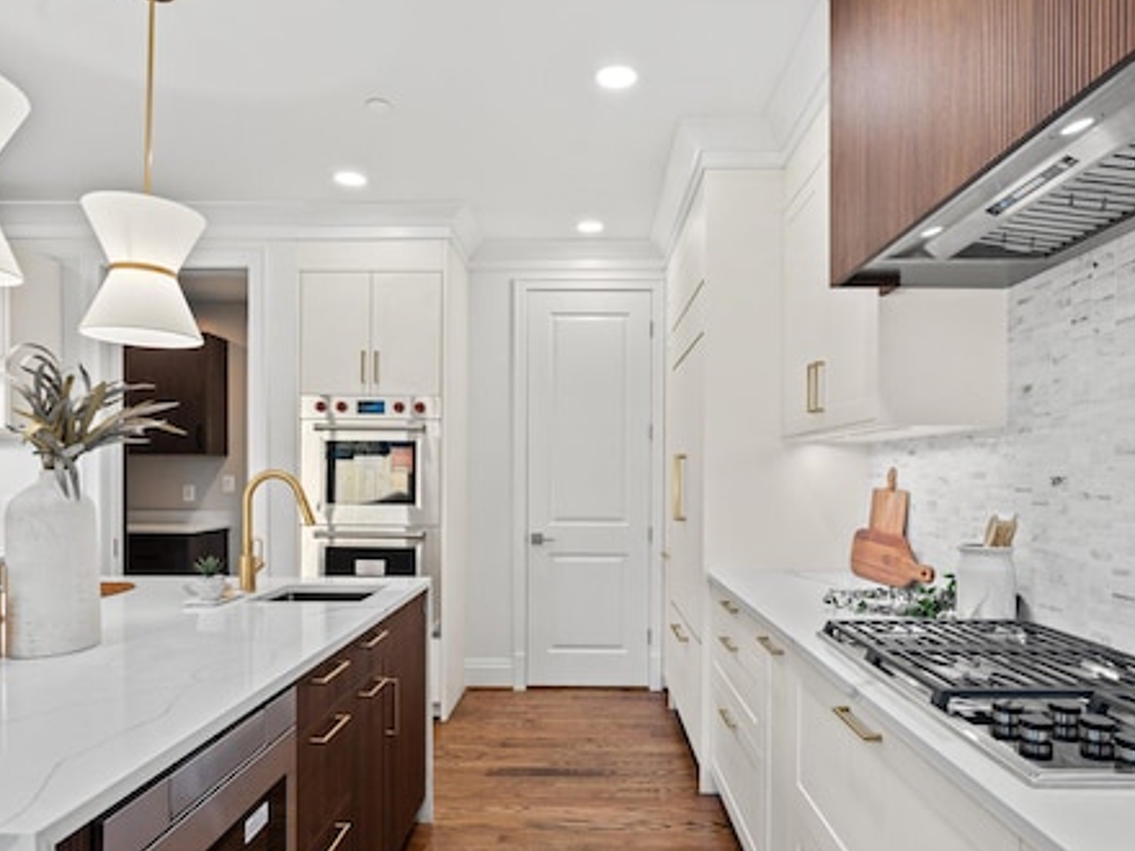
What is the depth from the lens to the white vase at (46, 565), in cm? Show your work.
Opposite edges: (48, 470), (53, 657)
Physical span across the view ~ 35.7 cm
Span in pixels = sqrt((53 - 48)**2 + (657 - 470)**2) = 187 px
Focal length ~ 820 px
Depth = focal length * physical span / span in pixels = 820 * 35.7 / 187 = 156.5 cm
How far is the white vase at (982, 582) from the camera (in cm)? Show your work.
Opposite edges: (986, 544), (986, 620)
Physical span across the view ~ 18.7 cm
Span in pixels = 620 - 544 = 76 px
Depth = focal length * physical span / span in pixels = 820 * 18.7 / 76 = 201.8 cm
